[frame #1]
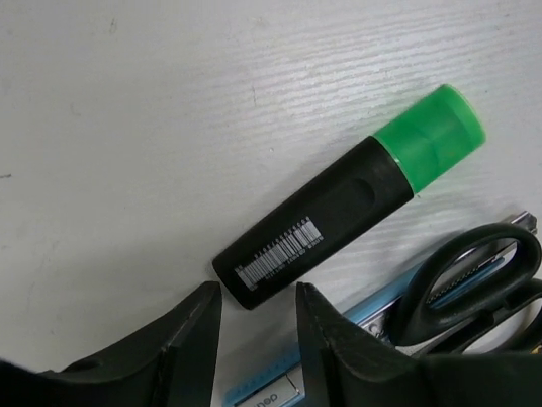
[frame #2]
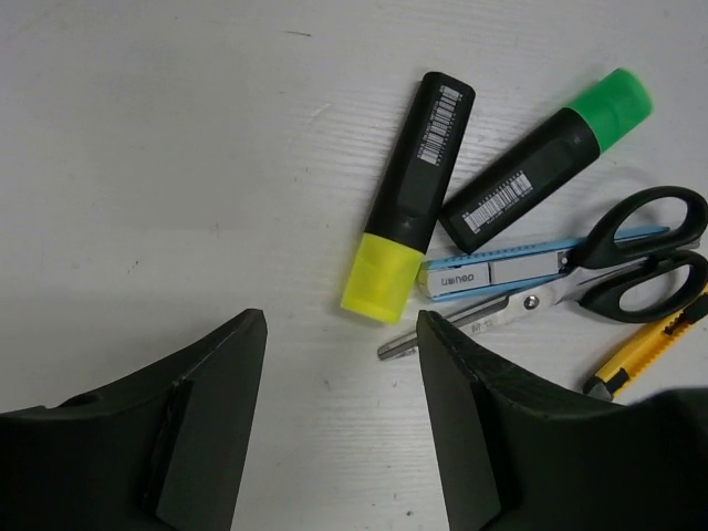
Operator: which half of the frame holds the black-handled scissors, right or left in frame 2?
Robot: Right.
